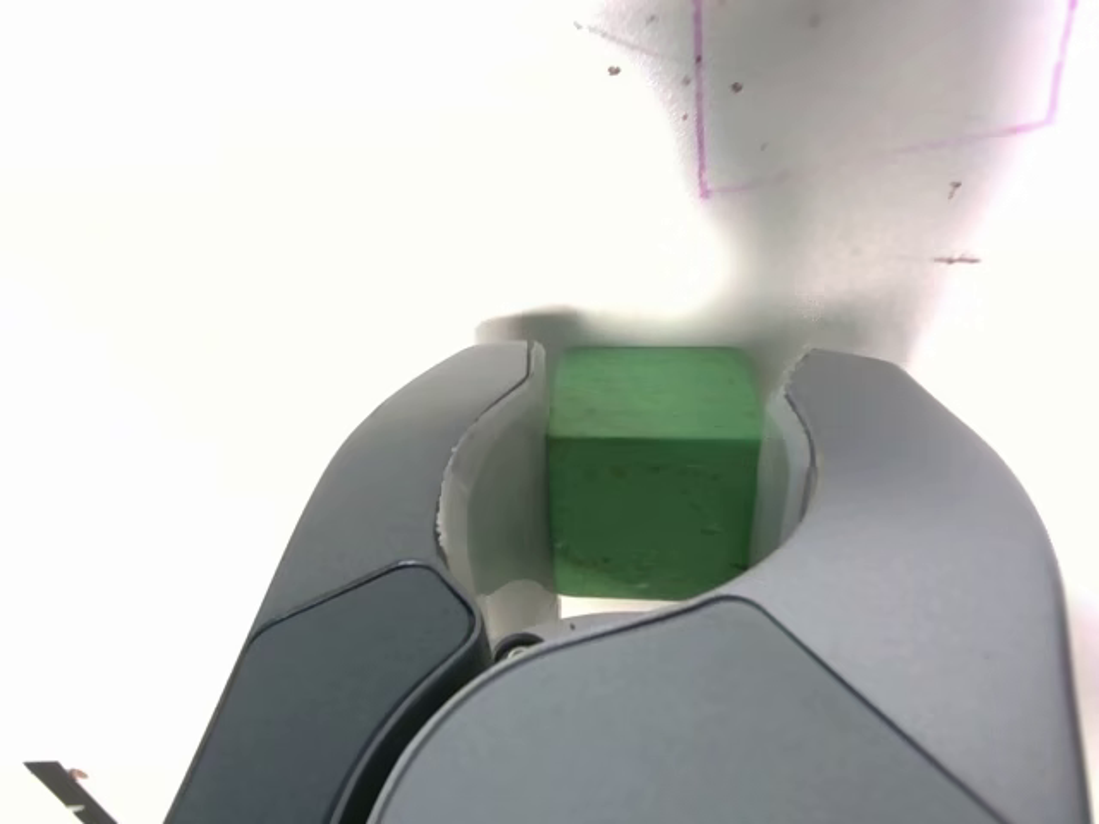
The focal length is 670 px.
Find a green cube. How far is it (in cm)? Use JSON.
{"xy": [653, 472], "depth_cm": 11.2}
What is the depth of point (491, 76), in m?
0.12
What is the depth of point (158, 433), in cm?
18.0
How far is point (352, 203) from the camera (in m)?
0.14
